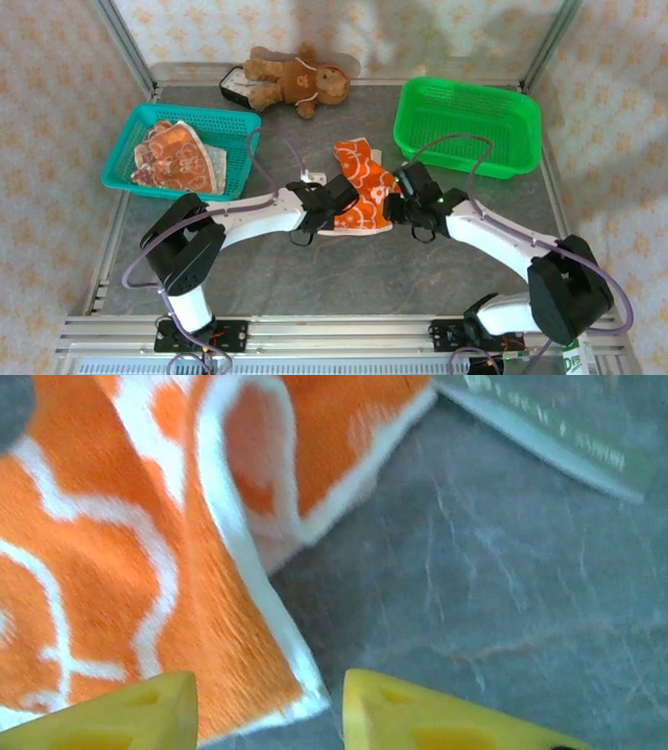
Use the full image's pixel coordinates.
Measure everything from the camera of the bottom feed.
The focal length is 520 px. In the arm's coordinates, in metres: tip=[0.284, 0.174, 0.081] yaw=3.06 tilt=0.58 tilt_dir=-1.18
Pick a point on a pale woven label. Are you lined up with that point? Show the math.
Pale woven label: at (547, 425)
Going straight down, the gripper lands at: (331, 629)
Gap right in the image: about 0.060 m
Gap up in the image: about 0.058 m
Image right, in the arm's axes = (cos(yaw), sin(yaw)) = (cos(3.06), sin(3.06)) = (-0.997, 0.082)
Image up, in the arm's axes = (-sin(yaw), cos(yaw)) = (-0.082, -0.997)
Move = gap right * image right + gap up * image up = 0.060 * (-0.997, 0.082) + 0.058 * (-0.082, -0.997) = (-0.065, -0.053) m
Target = tip + move = (0.284, 0.174) + (-0.065, -0.053) = (0.219, 0.121) m
Length of the move = sqrt((-0.065)^2 + (-0.053)^2) = 0.084 m
Lined up (within 0.02 m)? 0.084 >= 0.02, so no
